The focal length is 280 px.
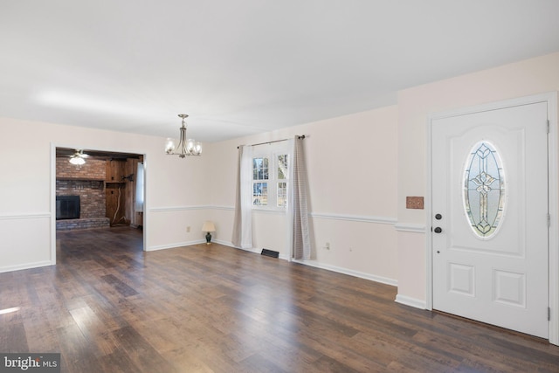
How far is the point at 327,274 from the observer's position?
446 centimetres

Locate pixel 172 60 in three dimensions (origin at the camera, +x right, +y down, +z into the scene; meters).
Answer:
(-0.97, -1.14, 2.56)

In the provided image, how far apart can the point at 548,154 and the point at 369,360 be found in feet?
7.79

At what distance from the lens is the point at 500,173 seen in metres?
2.77

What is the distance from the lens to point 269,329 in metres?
2.73

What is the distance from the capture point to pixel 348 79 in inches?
120

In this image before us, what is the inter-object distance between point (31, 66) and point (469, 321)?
4.96m

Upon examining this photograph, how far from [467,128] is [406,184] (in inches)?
33.3

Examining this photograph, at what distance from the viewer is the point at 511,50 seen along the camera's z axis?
2.41 meters

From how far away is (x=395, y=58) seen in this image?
8.36 feet

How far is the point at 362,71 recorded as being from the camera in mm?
2826

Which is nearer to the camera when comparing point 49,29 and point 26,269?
point 49,29

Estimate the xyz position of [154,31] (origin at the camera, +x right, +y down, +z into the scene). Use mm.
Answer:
(-920, -1141, 2076)

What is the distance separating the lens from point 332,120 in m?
4.72

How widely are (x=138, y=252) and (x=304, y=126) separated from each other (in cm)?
442

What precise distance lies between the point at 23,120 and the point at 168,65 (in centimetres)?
395

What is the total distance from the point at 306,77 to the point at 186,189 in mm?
4840

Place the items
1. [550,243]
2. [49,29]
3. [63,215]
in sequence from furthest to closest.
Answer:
[63,215] → [550,243] → [49,29]

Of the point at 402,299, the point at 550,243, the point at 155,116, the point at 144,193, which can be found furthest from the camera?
the point at 144,193

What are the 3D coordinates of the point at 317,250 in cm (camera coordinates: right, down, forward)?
(66, 111, 493)

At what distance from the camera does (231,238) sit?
6.77 metres

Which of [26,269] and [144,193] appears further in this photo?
[144,193]

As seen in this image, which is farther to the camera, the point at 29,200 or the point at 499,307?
the point at 29,200
